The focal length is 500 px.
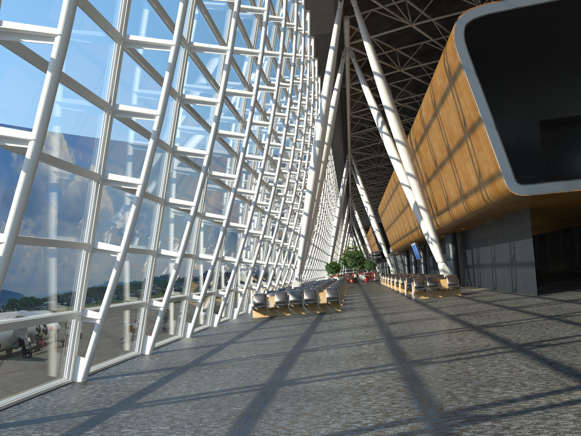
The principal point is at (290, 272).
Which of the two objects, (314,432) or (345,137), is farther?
(345,137)

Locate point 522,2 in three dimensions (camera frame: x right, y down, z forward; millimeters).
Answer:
(6409, -7455, 13831)

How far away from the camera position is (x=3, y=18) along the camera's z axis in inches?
220

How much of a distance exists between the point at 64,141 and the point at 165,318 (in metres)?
5.93

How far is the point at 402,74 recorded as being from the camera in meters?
41.9

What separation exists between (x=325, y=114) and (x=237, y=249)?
9575mm

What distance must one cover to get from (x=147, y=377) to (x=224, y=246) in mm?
8934

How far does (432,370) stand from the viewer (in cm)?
658

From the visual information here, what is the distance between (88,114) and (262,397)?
4.97 metres

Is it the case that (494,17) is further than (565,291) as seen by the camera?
No

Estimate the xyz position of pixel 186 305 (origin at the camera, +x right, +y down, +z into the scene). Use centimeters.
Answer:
(-278, 88, 1343)

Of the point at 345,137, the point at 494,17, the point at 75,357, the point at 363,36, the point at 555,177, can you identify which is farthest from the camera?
the point at 345,137

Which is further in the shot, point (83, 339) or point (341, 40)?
point (341, 40)

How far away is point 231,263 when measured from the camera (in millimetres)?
17841

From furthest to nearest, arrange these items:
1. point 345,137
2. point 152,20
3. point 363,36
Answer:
1. point 345,137
2. point 363,36
3. point 152,20

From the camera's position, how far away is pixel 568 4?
14.0 m

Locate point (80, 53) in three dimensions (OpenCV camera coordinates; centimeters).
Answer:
(-297, -311, 709)

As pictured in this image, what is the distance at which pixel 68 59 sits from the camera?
6834 millimetres

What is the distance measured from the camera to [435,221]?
25.2 meters

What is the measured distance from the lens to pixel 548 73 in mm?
19316

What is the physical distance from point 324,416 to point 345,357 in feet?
10.9

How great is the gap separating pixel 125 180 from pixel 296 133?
14200 millimetres

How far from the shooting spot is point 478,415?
451 centimetres
